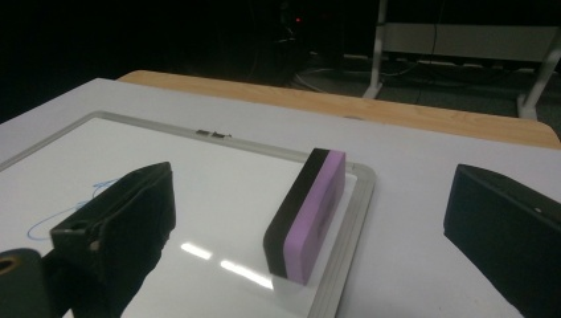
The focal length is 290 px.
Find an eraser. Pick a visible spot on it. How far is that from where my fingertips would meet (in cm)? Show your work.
Where the fingertips would meet: pixel (302, 175), depth ≈ 11.2 cm
Eraser: pixel (298, 227), depth ≈ 19.4 cm
Ahead = object depth - fingertip depth = 19.4 - 11.2 = 8.2 cm
Right of the fingertips ≈ 0.4 cm
Down from the fingertips ≈ 3.9 cm
Distance = √(ahead² + right² + down²) = √(8.2² + 0.4² + 3.9²) = 9.1 cm
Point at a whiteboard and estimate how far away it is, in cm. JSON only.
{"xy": [211, 281], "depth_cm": 22.4}
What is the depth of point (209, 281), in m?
0.224
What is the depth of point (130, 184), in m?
0.071
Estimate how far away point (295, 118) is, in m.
0.416
